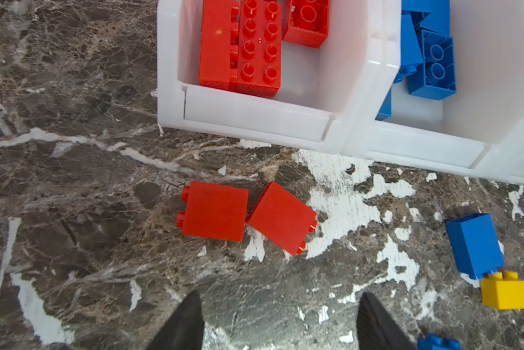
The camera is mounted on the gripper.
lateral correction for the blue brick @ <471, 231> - Right.
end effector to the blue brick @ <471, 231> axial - 11 cm.
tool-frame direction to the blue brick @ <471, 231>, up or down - Down.
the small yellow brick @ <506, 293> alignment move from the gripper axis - Right 18 cm; down 11 cm.
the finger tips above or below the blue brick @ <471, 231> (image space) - Below.
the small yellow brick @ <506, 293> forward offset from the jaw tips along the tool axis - 9 cm.
